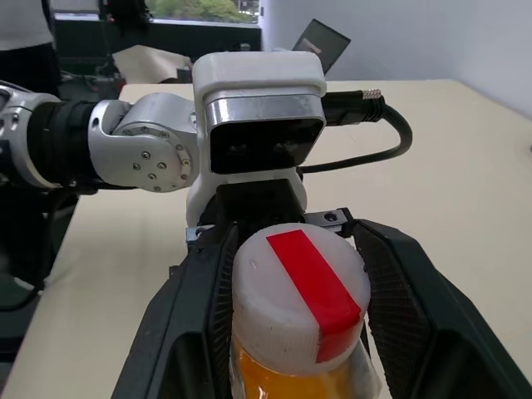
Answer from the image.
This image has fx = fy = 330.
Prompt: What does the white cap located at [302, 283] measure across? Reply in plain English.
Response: A grasp on the white cap located at [302, 283] requires a jaw opening of about 0.034 metres.

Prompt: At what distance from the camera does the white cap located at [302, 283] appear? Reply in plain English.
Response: The white cap located at [302, 283] has a depth from the camera of 0.083 metres.

